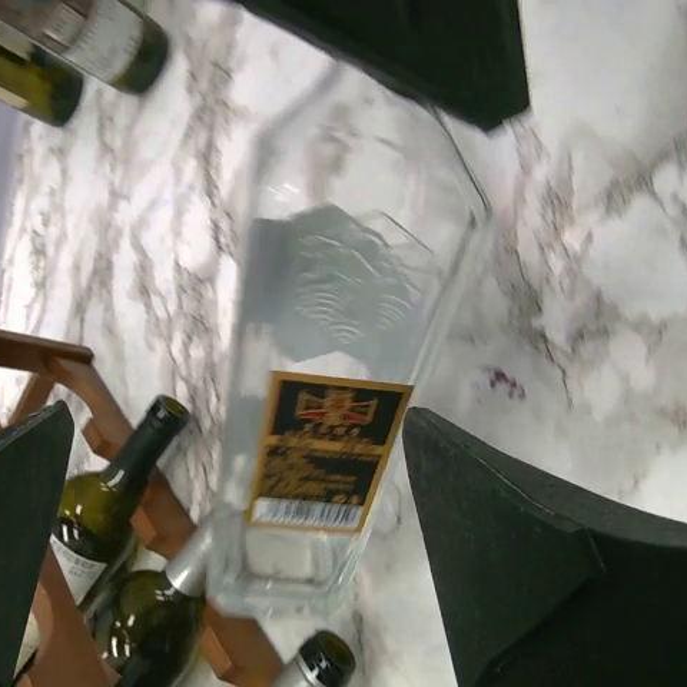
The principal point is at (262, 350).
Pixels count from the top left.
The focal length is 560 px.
Q: Tell me where the black-and-gold label is, measured from the fingertips: x, y, z in inches, camera axes x right, y down, z forward.
A: 1.1, 0.3, 1.1
Q: Tell me the coordinates of the olive wine bottle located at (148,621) in the camera's frame of reference, where the axes are x right, y down, z forward, in inches.
A: -2.8, 6.5, 13.4
